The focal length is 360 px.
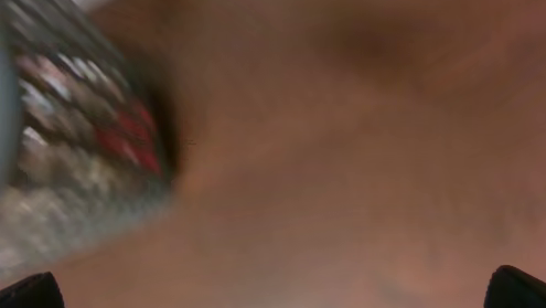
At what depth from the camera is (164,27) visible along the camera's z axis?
54.0cm

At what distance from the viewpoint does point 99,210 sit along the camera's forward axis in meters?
0.318

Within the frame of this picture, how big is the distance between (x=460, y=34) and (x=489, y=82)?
0.068m

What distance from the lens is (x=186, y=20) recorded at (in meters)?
0.532

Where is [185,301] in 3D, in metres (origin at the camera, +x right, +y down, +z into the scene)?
(-0.105, 0.179, 0.428)

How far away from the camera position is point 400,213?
0.391m

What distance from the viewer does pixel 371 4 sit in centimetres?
46.4

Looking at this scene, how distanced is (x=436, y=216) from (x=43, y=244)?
0.391 metres

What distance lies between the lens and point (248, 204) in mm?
439

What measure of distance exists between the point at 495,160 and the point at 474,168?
23 millimetres

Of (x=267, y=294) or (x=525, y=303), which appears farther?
(x=267, y=294)

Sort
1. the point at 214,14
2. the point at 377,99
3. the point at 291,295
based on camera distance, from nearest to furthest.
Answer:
1. the point at 291,295
2. the point at 377,99
3. the point at 214,14

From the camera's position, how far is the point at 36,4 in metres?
0.279

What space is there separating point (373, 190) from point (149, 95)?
0.335 m

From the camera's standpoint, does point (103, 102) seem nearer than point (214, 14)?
Yes

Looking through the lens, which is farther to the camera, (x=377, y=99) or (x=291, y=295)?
(x=377, y=99)

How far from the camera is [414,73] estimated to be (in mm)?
427

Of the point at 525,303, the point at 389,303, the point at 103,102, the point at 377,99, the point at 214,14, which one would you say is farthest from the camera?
the point at 214,14

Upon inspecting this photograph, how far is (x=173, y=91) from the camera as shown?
50.8 centimetres

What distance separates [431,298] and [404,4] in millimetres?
349

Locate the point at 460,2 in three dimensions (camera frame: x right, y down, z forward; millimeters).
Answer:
(228, -183, 434)

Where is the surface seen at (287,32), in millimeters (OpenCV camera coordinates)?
(20, -162, 485)

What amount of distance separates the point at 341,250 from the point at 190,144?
237 mm
